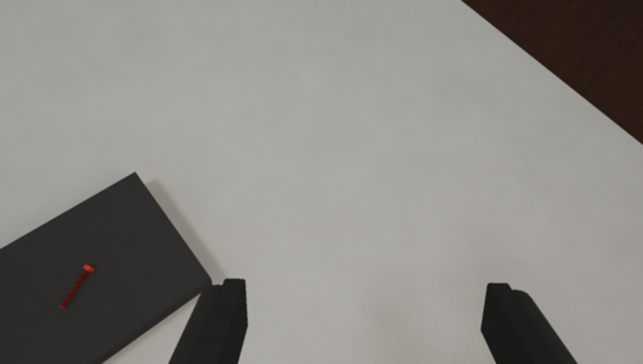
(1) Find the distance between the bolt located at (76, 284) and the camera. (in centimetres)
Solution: Measured from the camera, the bolt located at (76, 284) is 31.8 centimetres away.
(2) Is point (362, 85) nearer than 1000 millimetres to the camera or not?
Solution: yes
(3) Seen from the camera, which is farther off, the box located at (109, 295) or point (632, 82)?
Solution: Of the box located at (109, 295) and point (632, 82), the one farther from the camera is point (632, 82).
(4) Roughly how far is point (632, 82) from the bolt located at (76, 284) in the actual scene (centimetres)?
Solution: Measured in 3D, the distance from point (632, 82) to the bolt located at (76, 284) is 168.0 centimetres.
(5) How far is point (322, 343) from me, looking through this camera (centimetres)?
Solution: From where the picture was taken, point (322, 343) is about 36.5 centimetres away.
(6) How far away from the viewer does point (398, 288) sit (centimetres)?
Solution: In camera coordinates, point (398, 288) has a depth of 39.2 centimetres.
